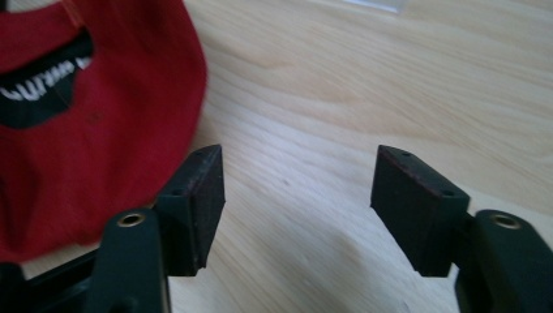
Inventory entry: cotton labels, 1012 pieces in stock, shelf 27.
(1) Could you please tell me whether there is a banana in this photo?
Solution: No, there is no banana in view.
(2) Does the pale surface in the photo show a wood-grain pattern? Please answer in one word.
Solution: Yes
(3) Which sits in front relative to the camera, the surface at (419, 24) or the surface at (325, 299)? Tell me briefly.
Solution: The surface at (325, 299) is the nearer one.
(4) From the camera, how far is the spot located at (80, 137)? Tell me briefly.
Solution: 6.4 inches, roughly.
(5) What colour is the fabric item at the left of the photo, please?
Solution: Mostly red
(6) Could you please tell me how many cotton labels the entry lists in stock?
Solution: 1012 pieces
